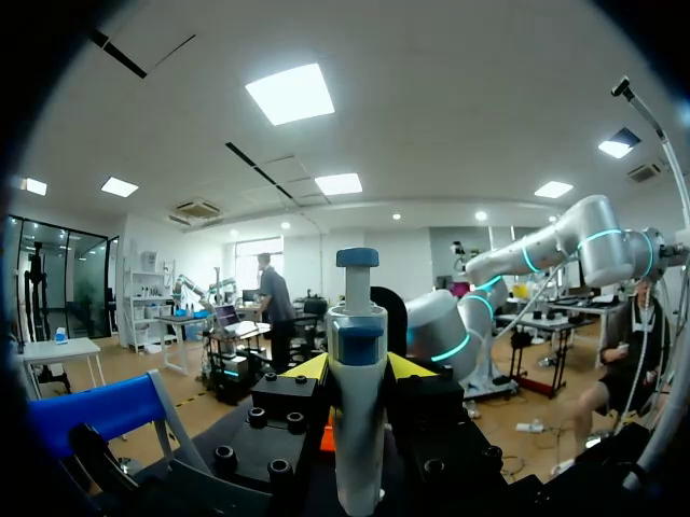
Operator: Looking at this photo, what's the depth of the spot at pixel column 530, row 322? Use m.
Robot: 1.69
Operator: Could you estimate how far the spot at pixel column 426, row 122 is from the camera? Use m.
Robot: 1.78
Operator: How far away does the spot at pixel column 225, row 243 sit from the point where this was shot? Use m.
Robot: 5.79
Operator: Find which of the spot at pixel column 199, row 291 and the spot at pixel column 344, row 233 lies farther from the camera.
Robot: spot at pixel column 344, row 233
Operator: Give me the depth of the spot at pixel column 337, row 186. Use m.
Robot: 3.18
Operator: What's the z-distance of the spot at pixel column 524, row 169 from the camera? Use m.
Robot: 2.33
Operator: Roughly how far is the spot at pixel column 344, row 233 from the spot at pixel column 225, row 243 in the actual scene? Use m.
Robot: 3.47
